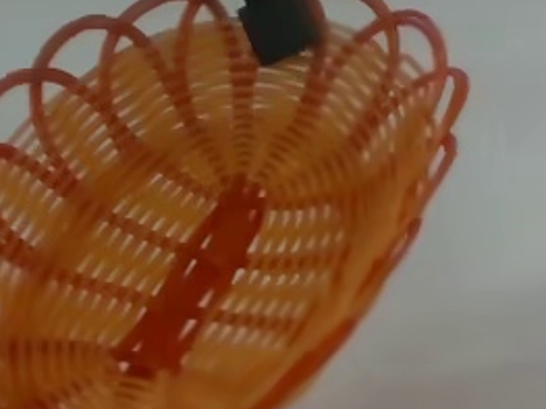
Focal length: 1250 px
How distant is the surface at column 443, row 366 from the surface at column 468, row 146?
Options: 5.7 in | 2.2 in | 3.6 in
5.7 in
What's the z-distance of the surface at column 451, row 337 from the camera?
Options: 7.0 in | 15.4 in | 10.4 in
15.4 in
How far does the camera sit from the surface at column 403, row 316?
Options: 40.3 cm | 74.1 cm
40.3 cm
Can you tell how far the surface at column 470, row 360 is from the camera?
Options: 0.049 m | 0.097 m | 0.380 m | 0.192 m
0.380 m
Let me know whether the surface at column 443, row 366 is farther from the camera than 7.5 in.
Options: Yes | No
Yes
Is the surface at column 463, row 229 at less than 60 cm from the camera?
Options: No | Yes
Yes
